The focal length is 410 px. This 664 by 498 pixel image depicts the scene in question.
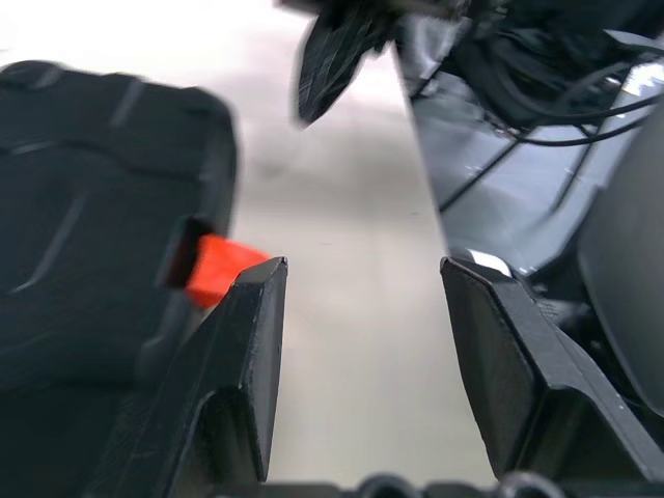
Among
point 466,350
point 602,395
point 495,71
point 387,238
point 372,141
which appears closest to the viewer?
point 602,395

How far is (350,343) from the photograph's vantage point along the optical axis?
213mm

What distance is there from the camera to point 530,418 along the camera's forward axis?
62 millimetres

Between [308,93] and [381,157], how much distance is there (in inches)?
3.86

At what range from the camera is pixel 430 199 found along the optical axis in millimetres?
298

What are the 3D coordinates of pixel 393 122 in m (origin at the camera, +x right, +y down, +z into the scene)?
(0.052, -0.107, 0.345)

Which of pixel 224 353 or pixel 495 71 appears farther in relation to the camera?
pixel 495 71

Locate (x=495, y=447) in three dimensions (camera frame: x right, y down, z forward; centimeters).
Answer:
(2.9, 3.5, 7.1)

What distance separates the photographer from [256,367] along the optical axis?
0.065m

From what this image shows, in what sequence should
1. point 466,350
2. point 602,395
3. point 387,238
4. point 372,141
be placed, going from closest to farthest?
point 602,395
point 466,350
point 387,238
point 372,141

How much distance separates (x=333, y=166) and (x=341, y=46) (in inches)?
3.71

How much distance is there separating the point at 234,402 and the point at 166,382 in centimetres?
1.1

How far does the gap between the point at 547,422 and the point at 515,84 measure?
114.1cm

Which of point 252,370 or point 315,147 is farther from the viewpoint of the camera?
point 315,147

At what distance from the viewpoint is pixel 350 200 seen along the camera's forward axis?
0.909 feet

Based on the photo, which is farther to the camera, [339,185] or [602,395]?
[339,185]

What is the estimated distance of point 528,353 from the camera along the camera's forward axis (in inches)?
2.48

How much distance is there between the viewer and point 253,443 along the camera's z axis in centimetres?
6.4

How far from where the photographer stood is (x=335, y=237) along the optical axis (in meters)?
0.255

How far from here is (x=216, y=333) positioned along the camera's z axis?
0.067 metres

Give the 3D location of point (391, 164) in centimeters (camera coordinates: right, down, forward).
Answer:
(4.5, -6.5, 31.1)

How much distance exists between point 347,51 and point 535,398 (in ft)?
0.661
